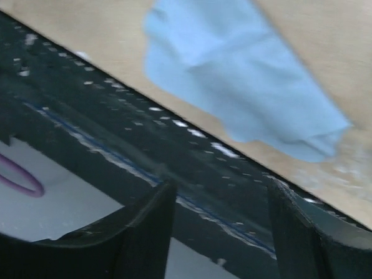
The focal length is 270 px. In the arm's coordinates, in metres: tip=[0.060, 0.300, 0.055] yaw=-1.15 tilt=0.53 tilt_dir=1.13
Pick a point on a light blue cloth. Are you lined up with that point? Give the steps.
Light blue cloth: at (241, 74)
Where the gripper would land: (246, 163)
Gap right in the image ≈ 0.000 m
Gap up in the image ≈ 0.063 m
Image right, in the arm's axes = (cos(yaw), sin(yaw)) = (cos(-1.15), sin(-1.15)) = (0.408, -0.913)
Image up, in the arm's axes = (-sin(yaw), cos(yaw)) = (0.913, 0.408)
Move = gap right × image right + gap up × image up = 0.000 × (0.408, -0.913) + 0.063 × (0.913, 0.408) = (0.058, 0.026) m
Goal = tip + move = (0.060, 0.300) + (0.058, 0.026) = (0.118, 0.326) m
Length of the move = √(0.058² + 0.026²) = 0.064 m
Lined up (within 0.02 m)? 0.064 ≥ 0.02, so no
